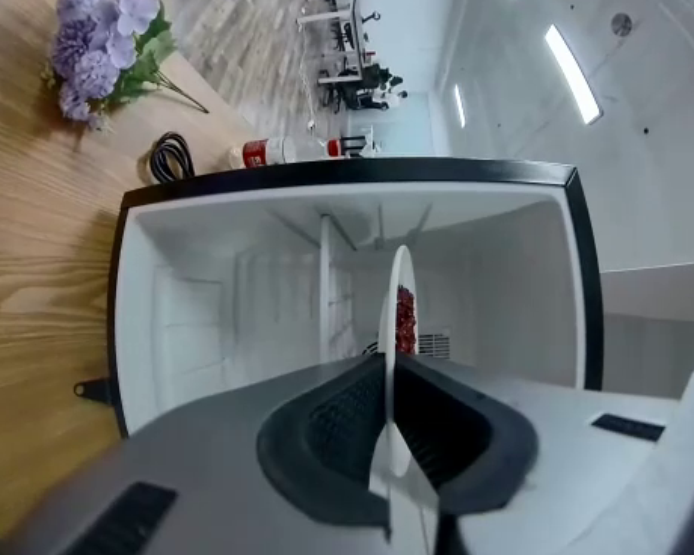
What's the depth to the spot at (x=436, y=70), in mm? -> 3940
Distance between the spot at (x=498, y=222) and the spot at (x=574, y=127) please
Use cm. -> 363.3
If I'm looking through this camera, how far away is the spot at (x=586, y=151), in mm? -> 1605
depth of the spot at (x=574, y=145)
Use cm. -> 177.5
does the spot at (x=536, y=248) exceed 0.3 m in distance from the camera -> no
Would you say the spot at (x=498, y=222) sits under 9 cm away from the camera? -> no
